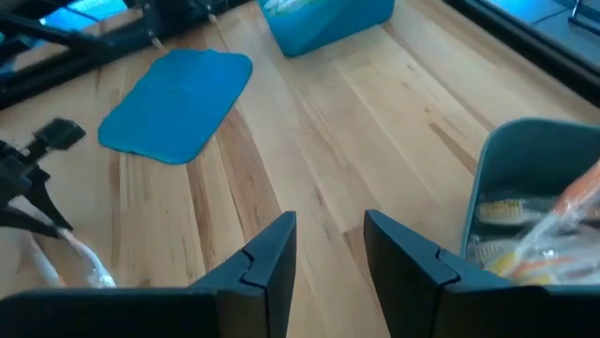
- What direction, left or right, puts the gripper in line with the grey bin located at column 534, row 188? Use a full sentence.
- The lateral correction needed for the grey bin located at column 534, row 188 is to the right.
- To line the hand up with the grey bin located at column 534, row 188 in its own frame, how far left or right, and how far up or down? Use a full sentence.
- To center the grey bin located at column 534, row 188 on the tool axis, the gripper moves 176 mm to the right and 46 mm down.
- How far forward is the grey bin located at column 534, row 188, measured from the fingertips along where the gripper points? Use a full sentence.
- The gripper's remaining advance to be level with the grey bin located at column 534, row 188 is 130 mm.
